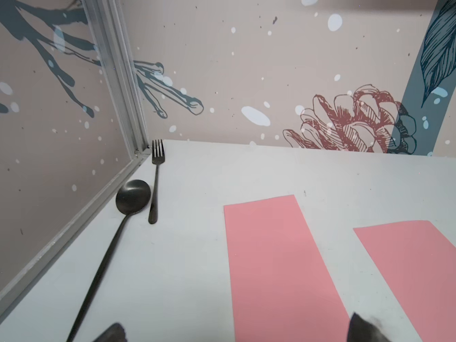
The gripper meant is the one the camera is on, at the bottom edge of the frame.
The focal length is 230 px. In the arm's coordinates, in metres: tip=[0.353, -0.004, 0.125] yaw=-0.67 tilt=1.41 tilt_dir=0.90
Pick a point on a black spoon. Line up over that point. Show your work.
Black spoon: at (133, 195)
Where the gripper would land: below the image
Gap right in the image ≈ -0.150 m
Gap up in the image ≈ 0.227 m
Image right, in the arm's axes = (cos(yaw), sin(yaw)) = (cos(-0.67), sin(-0.67)) = (0.784, -0.621)
Image up, in the arm's axes = (-sin(yaw), cos(yaw)) = (0.621, 0.784)
Move = gap right * image right + gap up * image up = -0.150 * (0.784, -0.621) + 0.227 * (0.621, 0.784) = (0.023, 0.271) m
Goal = tip + move = (0.353, -0.004) + (0.023, 0.271) = (0.376, 0.267) m
Length of the move = sqrt(0.023^2 + 0.271^2) = 0.272 m
Lined up before the move (within 0.02 m)? 0.272 >= 0.02, so no
